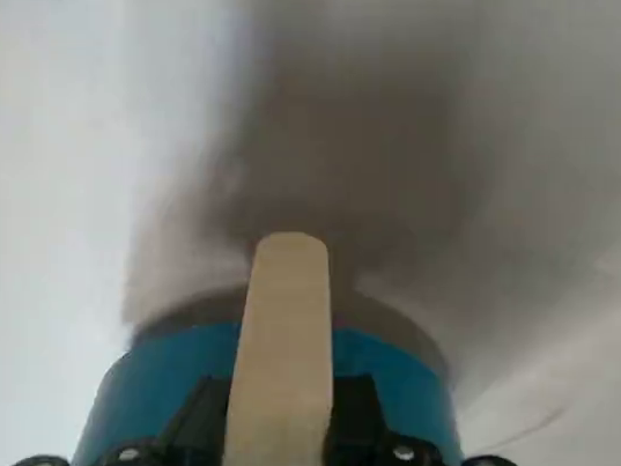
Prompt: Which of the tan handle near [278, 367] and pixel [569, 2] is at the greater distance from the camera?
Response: pixel [569, 2]

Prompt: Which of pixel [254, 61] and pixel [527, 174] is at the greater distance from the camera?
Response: pixel [527, 174]

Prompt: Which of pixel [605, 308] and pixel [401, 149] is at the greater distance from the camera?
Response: pixel [605, 308]

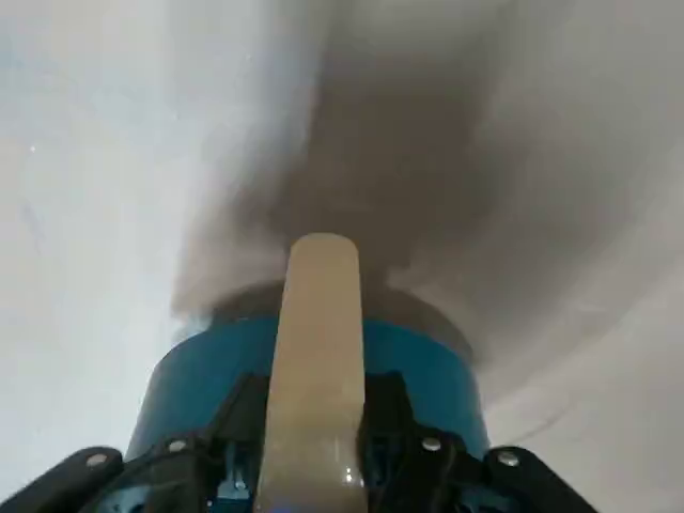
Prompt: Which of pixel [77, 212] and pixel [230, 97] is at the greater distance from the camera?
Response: pixel [77, 212]

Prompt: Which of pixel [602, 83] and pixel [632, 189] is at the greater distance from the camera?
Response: pixel [632, 189]

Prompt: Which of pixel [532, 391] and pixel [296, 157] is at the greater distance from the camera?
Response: pixel [532, 391]

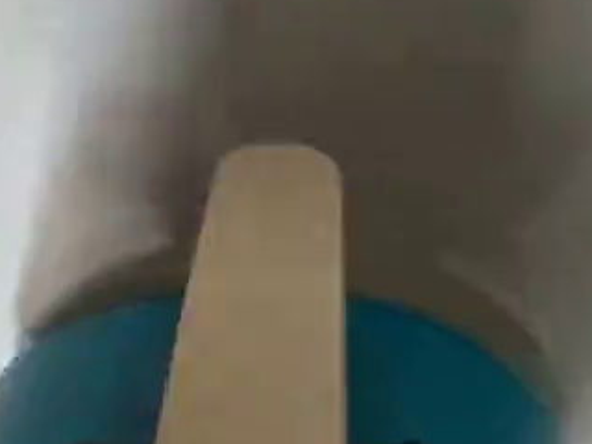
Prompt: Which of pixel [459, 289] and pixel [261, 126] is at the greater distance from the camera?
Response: pixel [459, 289]

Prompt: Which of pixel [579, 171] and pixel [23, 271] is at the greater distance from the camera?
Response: pixel [23, 271]

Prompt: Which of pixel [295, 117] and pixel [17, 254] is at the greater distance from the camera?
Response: pixel [17, 254]

